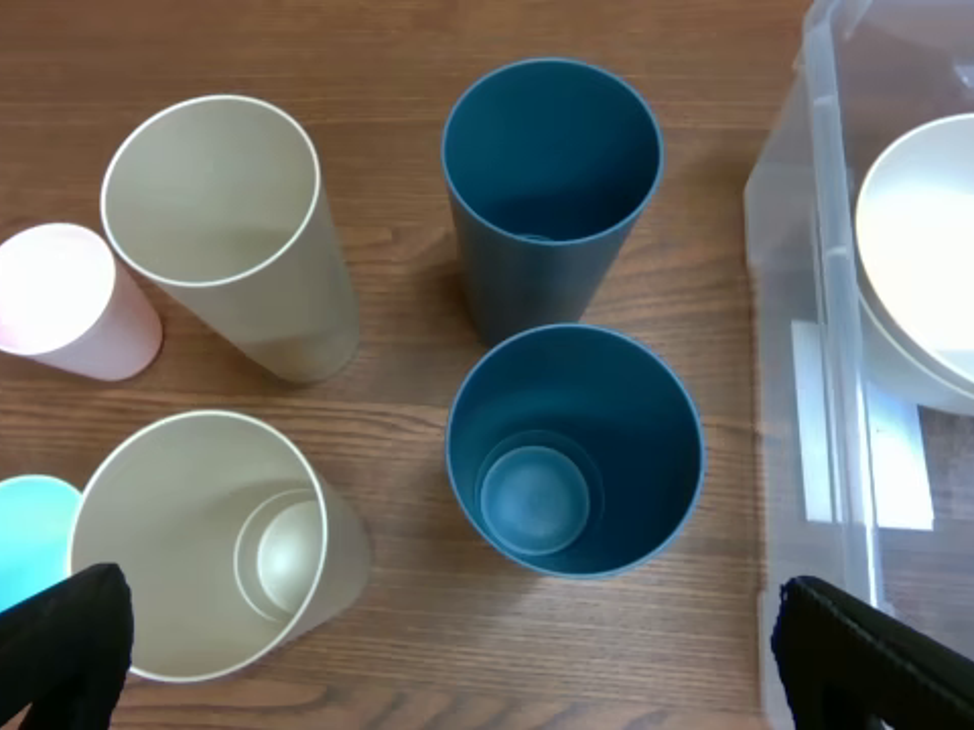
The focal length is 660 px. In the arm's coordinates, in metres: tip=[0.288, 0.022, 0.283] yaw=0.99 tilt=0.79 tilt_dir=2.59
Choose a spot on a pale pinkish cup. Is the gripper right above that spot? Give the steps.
Pale pinkish cup: at (61, 311)
Going straight down, the gripper lands at: (467, 597)
Gap right in the image ≈ -0.227 m
Gap up in the image ≈ 0.148 m
Image right, in the arm's axes = (cos(yaw), sin(yaw)) = (cos(0.99), sin(0.99)) = (0.549, 0.836)
Image up, in the arm's axes = (-sin(yaw), cos(yaw)) = (-0.836, 0.549)
Move = gap right * image right + gap up * image up = -0.227 * (0.549, 0.836) + 0.148 * (-0.836, 0.549) = (-0.248, -0.109) m
Target = tip + move = (0.288, 0.022) + (-0.248, -0.109) = (0.040, -0.087) m
Distance to move = sqrt((-0.248)^2 + (-0.109)^2) = 0.271 m
Lined up (within 0.02 m)? 0.271 >= 0.02, so no
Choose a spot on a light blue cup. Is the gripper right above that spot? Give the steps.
Light blue cup: at (3, 556)
Going straight down, the gripper lands at: (467, 597)
Gap right in the image ≈ -0.240 m
Gap up in the image ≈ 0.016 m
Image right, in the arm's axes = (cos(yaw), sin(yaw)) = (cos(0.99), sin(0.99)) = (0.549, 0.836)
Image up, in the arm's axes = (-sin(yaw), cos(yaw)) = (-0.836, 0.549)
Move = gap right * image right + gap up * image up = -0.240 * (0.549, 0.836) + 0.016 * (-0.836, 0.549) = (-0.145, -0.192) m
Target = tip + move = (0.288, 0.022) + (-0.145, -0.192) = (0.143, -0.170) m
Distance to move = sqrt((-0.145)^2 + (-0.192)^2) = 0.241 m
Lined up (within 0.02 m)? 0.241 >= 0.02, so no
